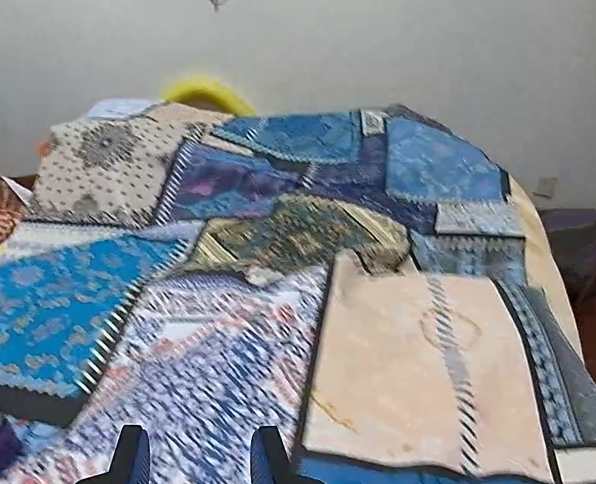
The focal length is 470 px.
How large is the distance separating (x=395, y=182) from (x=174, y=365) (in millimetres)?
519

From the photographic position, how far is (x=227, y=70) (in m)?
1.45

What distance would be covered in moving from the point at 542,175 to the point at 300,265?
57.47 inches

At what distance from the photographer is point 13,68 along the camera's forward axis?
1397 millimetres

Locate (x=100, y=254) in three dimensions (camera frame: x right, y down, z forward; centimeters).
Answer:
(-21.4, 1.0, 47.8)

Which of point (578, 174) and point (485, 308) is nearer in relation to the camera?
point (485, 308)

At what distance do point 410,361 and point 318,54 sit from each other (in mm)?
1291

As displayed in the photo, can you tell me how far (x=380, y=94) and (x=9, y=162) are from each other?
1.41 meters

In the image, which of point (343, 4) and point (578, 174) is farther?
point (578, 174)

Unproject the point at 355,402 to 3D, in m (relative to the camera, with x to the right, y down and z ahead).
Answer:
(0.037, 0.096, 0.273)

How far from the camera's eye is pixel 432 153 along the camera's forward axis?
0.75 metres

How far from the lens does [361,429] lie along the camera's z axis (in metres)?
0.25

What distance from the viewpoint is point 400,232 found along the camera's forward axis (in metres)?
0.55

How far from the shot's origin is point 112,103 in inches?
32.62

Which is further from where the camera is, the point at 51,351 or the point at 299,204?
the point at 299,204

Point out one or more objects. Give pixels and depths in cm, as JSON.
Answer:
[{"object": "bedspread", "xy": [420, 349], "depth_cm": 33.1}]

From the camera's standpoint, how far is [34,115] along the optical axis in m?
1.50

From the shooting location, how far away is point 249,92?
148.9cm
